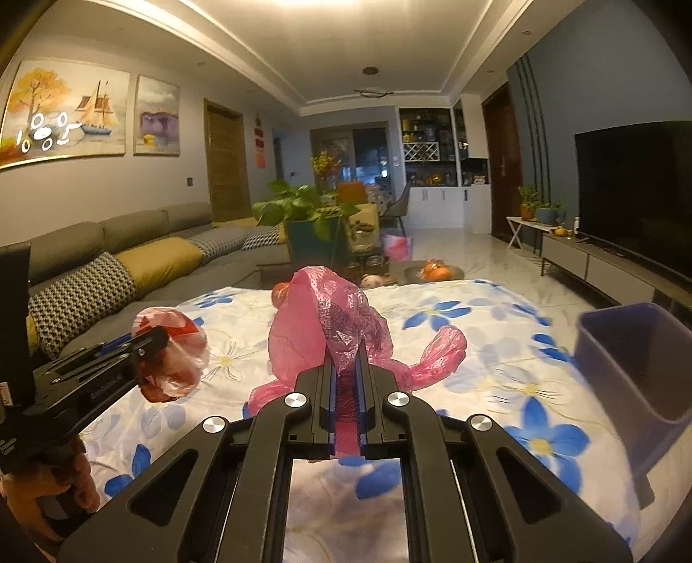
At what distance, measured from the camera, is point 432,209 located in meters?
4.56

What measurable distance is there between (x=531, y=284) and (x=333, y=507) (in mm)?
2203

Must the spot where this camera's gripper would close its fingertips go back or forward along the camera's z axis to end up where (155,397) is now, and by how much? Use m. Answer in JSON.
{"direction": "forward", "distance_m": 0.036}

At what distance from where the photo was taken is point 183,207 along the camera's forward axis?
190.2cm

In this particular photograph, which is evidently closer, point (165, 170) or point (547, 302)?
point (547, 302)

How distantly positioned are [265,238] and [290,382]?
2082 millimetres

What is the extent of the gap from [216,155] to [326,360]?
10.915 ft

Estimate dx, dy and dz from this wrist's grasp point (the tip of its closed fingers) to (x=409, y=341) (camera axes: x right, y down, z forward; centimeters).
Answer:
(7.8, 3.4, 19.4)

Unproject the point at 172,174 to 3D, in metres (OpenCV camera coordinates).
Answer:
(-1.578, -0.996, 1.891)

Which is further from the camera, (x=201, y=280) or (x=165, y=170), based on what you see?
(x=165, y=170)

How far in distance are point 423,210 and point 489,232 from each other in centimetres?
127.7

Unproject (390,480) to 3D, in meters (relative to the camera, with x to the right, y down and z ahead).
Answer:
(0.033, 0.148, 0.161)

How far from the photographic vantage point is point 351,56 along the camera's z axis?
2.49 metres

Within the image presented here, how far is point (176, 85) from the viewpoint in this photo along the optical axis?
1623mm

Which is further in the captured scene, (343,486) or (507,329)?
(507,329)

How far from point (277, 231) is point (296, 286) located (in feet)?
6.81

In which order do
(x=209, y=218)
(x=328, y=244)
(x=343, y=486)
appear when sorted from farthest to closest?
(x=209, y=218) > (x=328, y=244) > (x=343, y=486)

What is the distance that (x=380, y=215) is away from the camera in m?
3.36

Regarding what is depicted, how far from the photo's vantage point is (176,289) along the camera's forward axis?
123.6cm

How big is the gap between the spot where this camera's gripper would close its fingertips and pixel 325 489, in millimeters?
123

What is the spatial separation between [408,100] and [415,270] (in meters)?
4.48

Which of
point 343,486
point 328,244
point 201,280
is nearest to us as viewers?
point 343,486

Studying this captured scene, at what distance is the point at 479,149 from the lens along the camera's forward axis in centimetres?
357.1

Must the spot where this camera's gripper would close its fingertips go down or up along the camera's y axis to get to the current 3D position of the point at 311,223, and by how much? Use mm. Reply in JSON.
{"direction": "up", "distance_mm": 189}

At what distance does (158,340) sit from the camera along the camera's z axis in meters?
0.17

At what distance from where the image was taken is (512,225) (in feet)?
8.98

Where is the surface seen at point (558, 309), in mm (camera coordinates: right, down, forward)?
(1389, 160, 1349)
